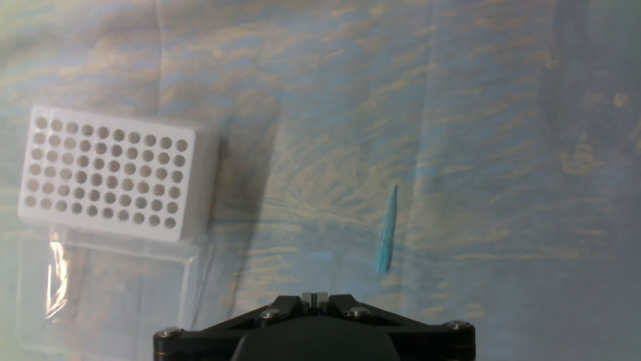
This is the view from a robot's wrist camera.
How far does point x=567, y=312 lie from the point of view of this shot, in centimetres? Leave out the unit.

35.8

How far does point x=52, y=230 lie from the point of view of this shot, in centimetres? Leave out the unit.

35.4

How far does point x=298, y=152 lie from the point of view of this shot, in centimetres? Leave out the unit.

35.3

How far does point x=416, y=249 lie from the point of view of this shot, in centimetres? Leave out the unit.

35.6

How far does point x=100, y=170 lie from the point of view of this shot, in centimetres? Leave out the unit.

29.9

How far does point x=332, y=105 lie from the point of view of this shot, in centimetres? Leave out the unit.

35.2

